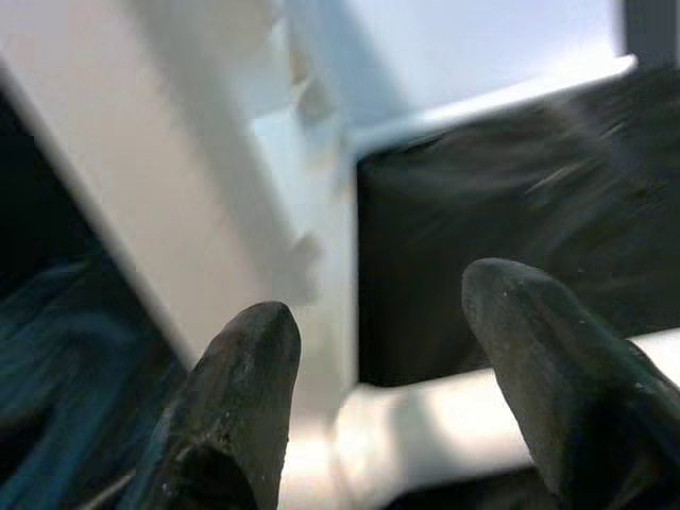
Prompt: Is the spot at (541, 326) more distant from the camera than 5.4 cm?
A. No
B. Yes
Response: B.

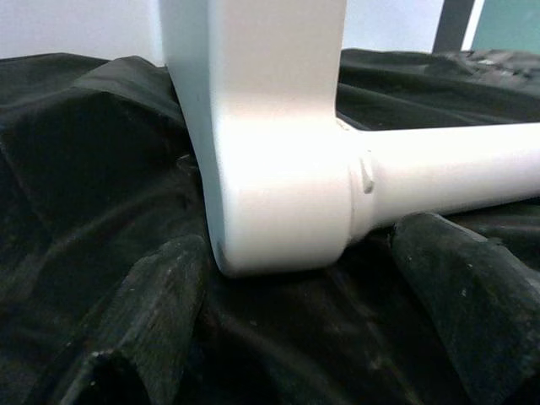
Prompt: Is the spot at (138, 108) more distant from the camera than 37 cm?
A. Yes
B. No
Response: B.

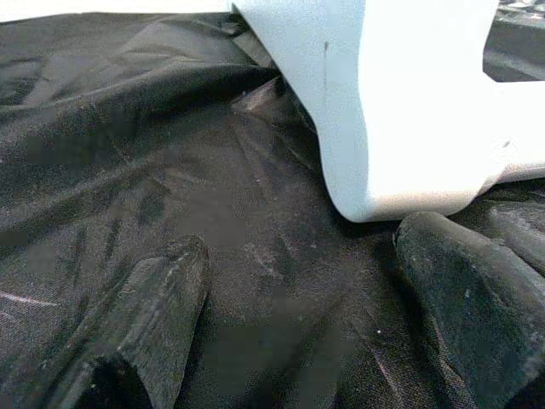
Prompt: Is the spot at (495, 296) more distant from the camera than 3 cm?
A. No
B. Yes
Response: B.

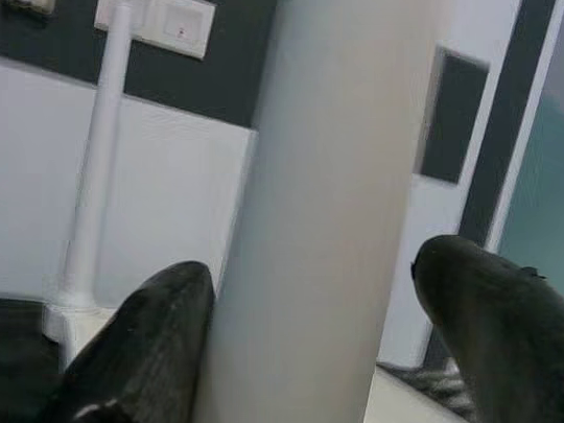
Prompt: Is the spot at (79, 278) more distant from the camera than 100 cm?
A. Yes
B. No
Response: B.

